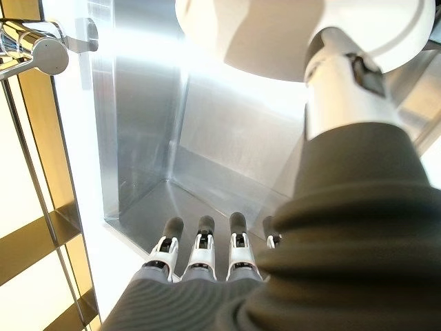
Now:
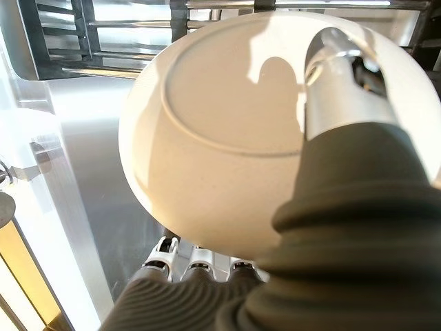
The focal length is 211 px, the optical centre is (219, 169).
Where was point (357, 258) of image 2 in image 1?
on the gripper
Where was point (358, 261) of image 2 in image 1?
on the gripper
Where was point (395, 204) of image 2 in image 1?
on the gripper
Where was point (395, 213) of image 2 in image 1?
on the gripper
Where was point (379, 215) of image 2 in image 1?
on the gripper
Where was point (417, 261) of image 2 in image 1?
on the gripper
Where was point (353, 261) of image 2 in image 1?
on the gripper
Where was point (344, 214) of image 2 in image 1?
on the gripper
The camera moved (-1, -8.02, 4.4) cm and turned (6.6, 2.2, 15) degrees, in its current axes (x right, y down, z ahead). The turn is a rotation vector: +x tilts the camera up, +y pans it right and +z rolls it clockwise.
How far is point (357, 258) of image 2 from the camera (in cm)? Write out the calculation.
Match in image 1: it moves with the camera, so can't triangulate
Depth: about 4.5 cm
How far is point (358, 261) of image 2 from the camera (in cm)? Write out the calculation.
Match in image 1: it moves with the camera, so can't triangulate
Depth: about 4.5 cm
